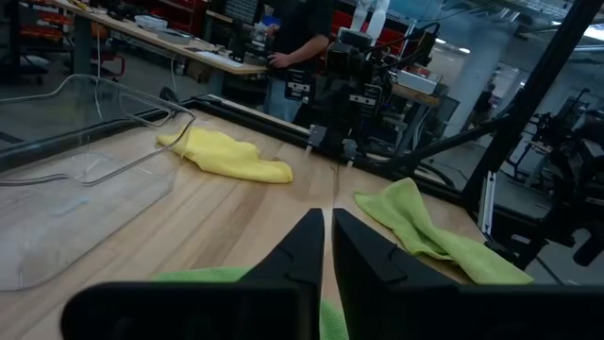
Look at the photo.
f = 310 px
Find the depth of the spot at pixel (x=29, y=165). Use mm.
371 mm
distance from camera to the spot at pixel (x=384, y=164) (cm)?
76.3 cm
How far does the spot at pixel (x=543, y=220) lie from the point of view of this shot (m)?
0.799 m
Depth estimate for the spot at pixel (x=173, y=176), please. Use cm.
45.8 cm
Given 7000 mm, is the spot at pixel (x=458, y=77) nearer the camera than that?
Yes
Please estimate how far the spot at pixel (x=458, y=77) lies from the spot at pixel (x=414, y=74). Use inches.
89.3 in
